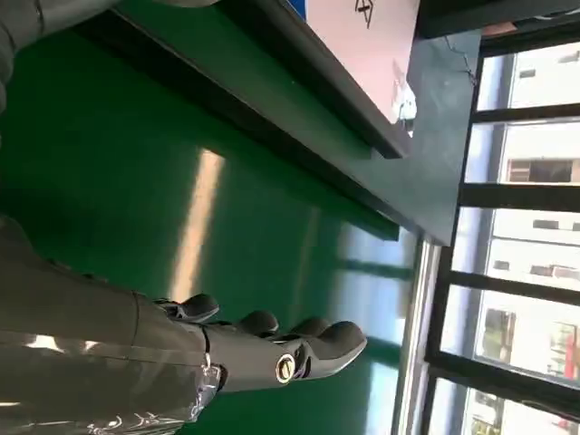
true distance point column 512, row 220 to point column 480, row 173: 38cm
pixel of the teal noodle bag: Not in view
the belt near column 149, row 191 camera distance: 30cm
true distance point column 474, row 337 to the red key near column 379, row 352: No red key in this image
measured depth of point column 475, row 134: 278cm
